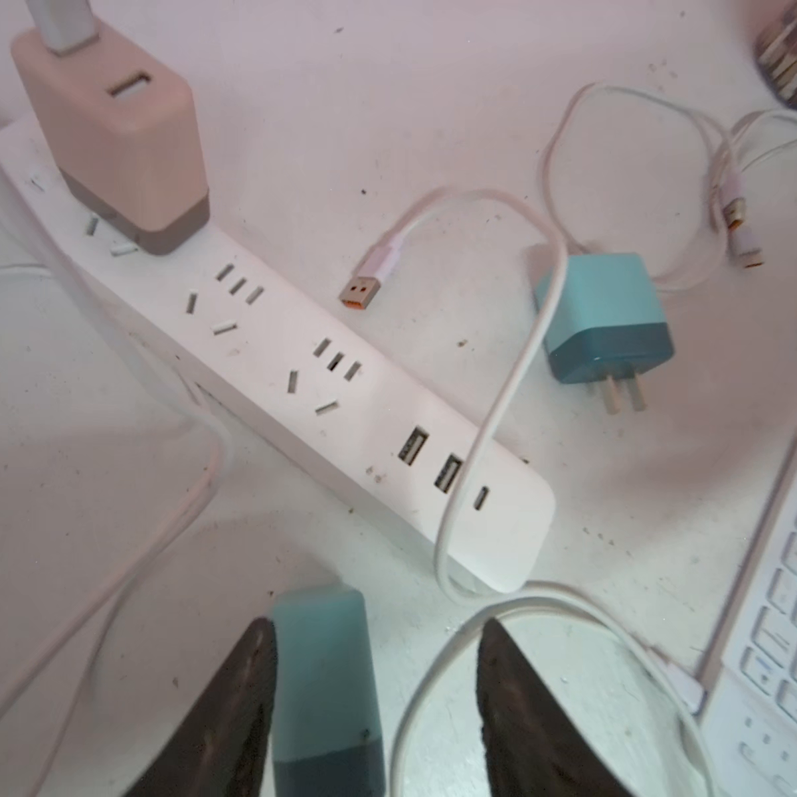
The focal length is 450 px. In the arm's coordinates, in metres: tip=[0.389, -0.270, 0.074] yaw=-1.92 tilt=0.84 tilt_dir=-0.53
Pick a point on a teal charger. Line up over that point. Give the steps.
Teal charger: at (325, 677)
Where the gripper would land: (357, 630)
Error right in the picture ≈ -0.007 m
Error up in the picture ≈ -0.009 m
Picture right, in the arm's axes = (cos(yaw), sin(yaw)) = (cos(-1.92), sin(-1.92)) = (-0.342, -0.940)
Picture up, in the arm's axes = (-sin(yaw), cos(yaw)) = (0.940, -0.342)
Move = error right × picture right + error up × picture up = -0.007 × (-0.342, -0.940) + (-0.009) × (0.940, -0.342) = (-0.006, 0.010) m
New position = tip + move = (0.389, -0.270) + (-0.006, 0.010) = (0.383, -0.260) m
Distance to move = √((-0.006)² + 0.010²) = 0.012 m
Already lined up (within 0.02 m)? 0.012 < 0.02, so yes
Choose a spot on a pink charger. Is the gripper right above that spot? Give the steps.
Pink charger: at (111, 132)
Where the gripper would land: (357, 630)
Error right in the picture ≈ -0.068 m
Error up in the picture ≈ 0.110 m
Picture right, in the arm's axes = (cos(yaw), sin(yaw)) = (cos(-1.92), sin(-1.92)) = (-0.342, -0.940)
Picture up, in the arm's axes = (-sin(yaw), cos(yaw)) = (0.940, -0.342)
Move = error right × picture right + error up × picture up = -0.068 × (-0.342, -0.940) + 0.110 × (0.940, -0.342) = (0.127, 0.026) m
New position = tip + move = (0.389, -0.270) + (0.127, 0.026) = (0.516, -0.244) m
Distance to move = √(0.127² + 0.026²) = 0.130 m
Lined up (within 0.02 m)? 0.130 ≥ 0.02, so no
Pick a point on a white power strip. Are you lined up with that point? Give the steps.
White power strip: at (283, 358)
Where the gripper would land: (357, 630)
Error right in the picture ≈ -0.023 m
Error up in the picture ≈ 0.075 m
Picture right, in the arm's axes = (cos(yaw), sin(yaw)) = (cos(-1.92), sin(-1.92)) = (-0.342, -0.940)
Picture up, in the arm's axes = (-sin(yaw), cos(yaw)) = (0.940, -0.342)
Move = error right × picture right + error up × picture up = -0.023 × (-0.342, -0.940) + 0.075 × (0.940, -0.342) = (0.078, -0.004) m
New position = tip + move = (0.389, -0.270) + (0.078, -0.004) = (0.467, -0.274) m
Distance to move = √(0.078² + (-0.004)²) = 0.078 m
Lined up (within 0.02 m)? 0.078 ≥ 0.02, so no
